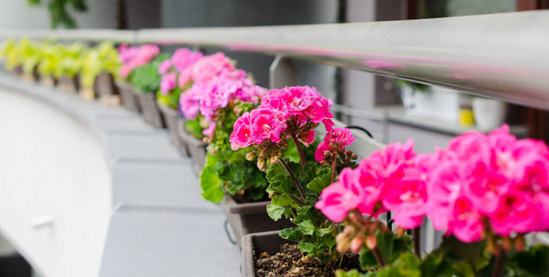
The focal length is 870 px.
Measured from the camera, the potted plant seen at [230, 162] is 125.9 centimeters away.
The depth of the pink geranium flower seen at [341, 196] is 78.2 centimeters.
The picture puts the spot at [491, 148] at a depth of 71.4 centimeters.
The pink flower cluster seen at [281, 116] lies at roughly 97.4 centimeters from the camera.
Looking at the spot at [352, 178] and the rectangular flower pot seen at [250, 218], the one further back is the rectangular flower pot seen at [250, 218].
